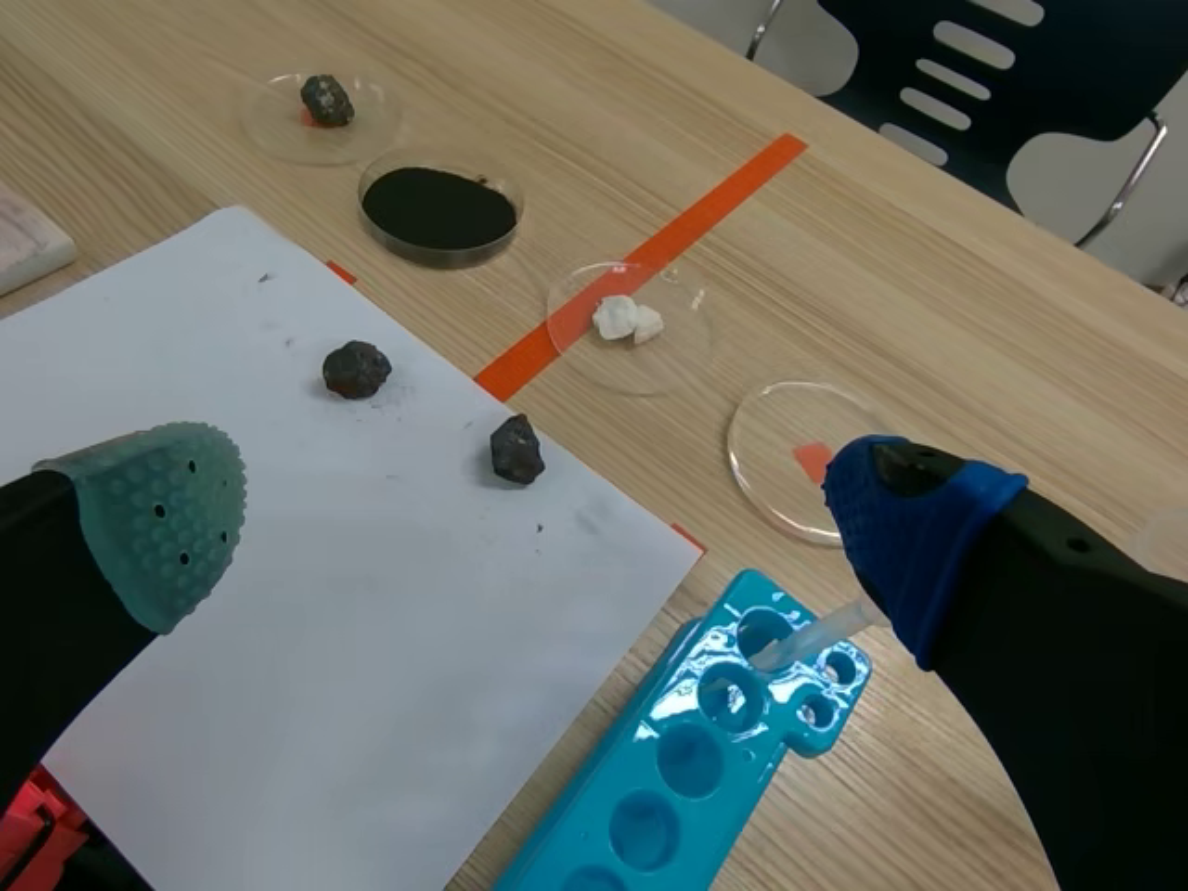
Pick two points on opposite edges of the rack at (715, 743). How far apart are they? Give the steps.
True span ≈ 4.3 cm
Opposite edges: (614, 722), (746, 821)
Span in pixels = √((746 - 614)² + (821 - 722)²) = 165 px
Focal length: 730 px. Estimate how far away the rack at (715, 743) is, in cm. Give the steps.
Depth = focal length × true span / span in pixels = 730 × 4.3 / 165 = 19.0 cm
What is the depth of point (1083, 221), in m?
1.388
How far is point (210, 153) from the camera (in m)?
0.396
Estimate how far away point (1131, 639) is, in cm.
6.6
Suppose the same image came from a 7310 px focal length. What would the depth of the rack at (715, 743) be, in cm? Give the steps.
Depth = focal length × true span / span in pixels = 7310 × 4.3 / 165 = 190.5 cm
